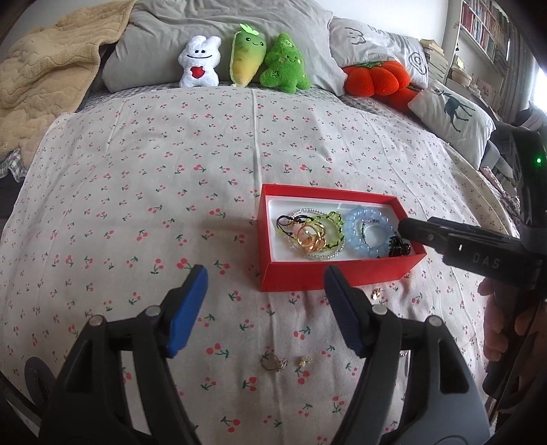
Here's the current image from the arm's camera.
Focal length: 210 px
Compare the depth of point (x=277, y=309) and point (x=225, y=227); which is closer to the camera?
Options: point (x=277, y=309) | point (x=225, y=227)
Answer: point (x=277, y=309)
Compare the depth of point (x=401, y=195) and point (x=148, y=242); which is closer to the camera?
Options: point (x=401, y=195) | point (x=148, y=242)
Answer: point (x=148, y=242)
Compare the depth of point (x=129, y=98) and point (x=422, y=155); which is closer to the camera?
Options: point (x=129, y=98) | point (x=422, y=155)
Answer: point (x=129, y=98)
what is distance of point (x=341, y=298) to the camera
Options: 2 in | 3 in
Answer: 3 in
